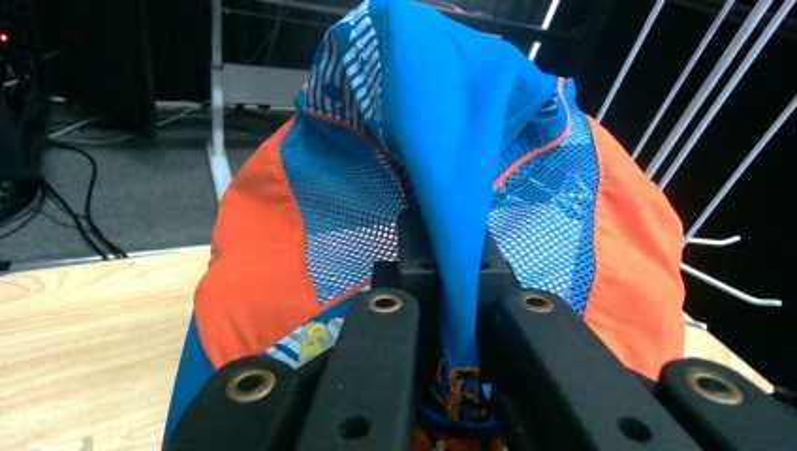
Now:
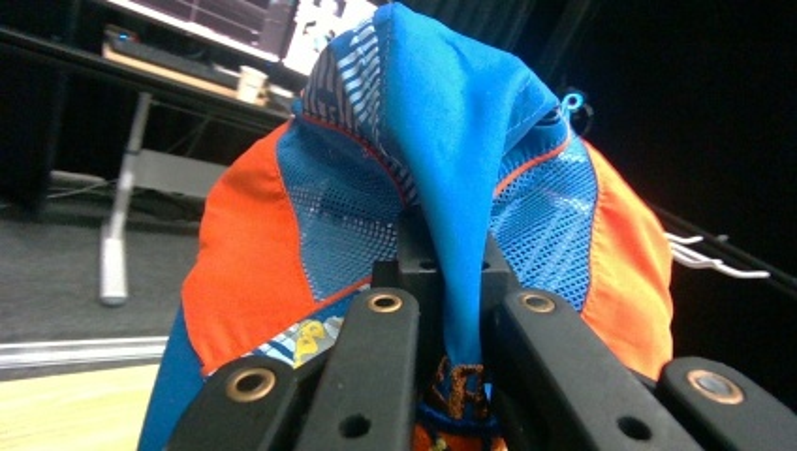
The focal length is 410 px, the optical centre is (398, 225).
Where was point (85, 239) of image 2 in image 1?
[196, 159]
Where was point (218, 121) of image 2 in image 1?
[288, 20]
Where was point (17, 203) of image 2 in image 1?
[136, 133]
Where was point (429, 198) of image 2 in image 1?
moved
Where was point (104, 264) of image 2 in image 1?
[215, 179]
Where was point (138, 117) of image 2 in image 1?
[214, 29]
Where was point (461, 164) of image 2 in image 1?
moved
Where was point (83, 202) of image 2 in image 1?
[186, 125]
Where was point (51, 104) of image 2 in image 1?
[138, 30]
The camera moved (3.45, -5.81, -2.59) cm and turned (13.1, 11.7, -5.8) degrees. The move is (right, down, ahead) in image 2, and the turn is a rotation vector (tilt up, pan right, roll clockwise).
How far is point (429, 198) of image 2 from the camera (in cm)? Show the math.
In image 1: it moved, so can't triangulate
Depth by eye ≈ 9.2 cm
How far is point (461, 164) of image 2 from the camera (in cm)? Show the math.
In image 1: it moved, so can't triangulate
Depth by eye ≈ 9.5 cm
